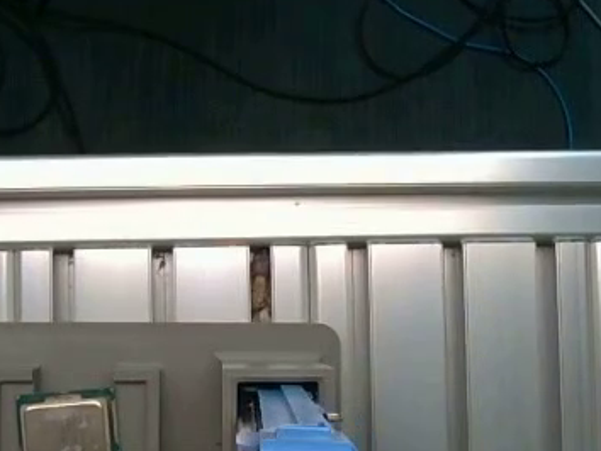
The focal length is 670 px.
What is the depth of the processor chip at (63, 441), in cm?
24.7
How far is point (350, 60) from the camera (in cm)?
115.1
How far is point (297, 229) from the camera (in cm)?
27.7
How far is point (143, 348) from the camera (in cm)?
26.3
